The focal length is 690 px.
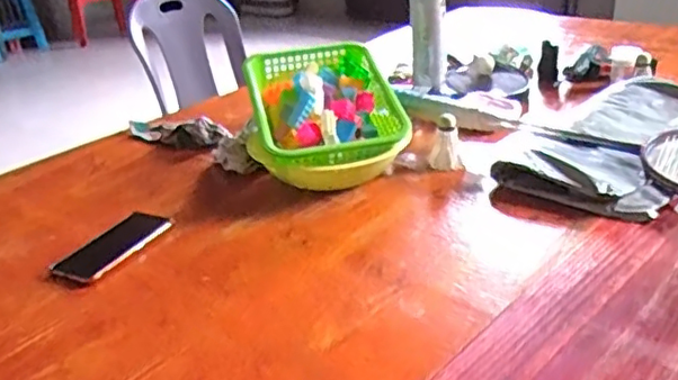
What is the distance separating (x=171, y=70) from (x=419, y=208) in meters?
1.343

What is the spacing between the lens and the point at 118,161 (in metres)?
1.258

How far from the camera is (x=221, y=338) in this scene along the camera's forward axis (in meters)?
0.734

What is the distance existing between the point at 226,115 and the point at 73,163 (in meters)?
0.316

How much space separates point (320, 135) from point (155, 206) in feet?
0.925

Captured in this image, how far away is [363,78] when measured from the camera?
45.28 inches

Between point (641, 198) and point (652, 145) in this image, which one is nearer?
point (641, 198)

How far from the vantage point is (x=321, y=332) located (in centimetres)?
73.0

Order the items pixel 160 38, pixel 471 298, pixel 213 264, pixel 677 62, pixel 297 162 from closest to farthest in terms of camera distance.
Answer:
pixel 471 298, pixel 213 264, pixel 297 162, pixel 677 62, pixel 160 38

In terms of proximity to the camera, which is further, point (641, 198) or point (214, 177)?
point (214, 177)

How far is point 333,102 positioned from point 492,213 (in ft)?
1.031

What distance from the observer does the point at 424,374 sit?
65.9 cm

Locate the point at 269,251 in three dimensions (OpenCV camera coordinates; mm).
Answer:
(-90, 79, 889)

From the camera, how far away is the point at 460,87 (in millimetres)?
1331

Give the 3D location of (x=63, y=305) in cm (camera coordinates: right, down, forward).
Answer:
(-33.3, 14.0, 83.2)

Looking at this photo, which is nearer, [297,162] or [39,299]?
[39,299]

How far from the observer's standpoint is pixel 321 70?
3.933 feet

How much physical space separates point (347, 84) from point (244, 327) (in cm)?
54.1

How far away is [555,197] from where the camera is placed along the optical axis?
0.950 m

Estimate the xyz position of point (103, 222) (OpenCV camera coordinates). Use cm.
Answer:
(-34.6, 4.7, 100.8)

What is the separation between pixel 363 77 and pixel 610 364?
653 mm

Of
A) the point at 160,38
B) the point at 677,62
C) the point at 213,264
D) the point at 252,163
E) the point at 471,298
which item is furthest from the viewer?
the point at 160,38

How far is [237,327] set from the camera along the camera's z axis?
75.0cm
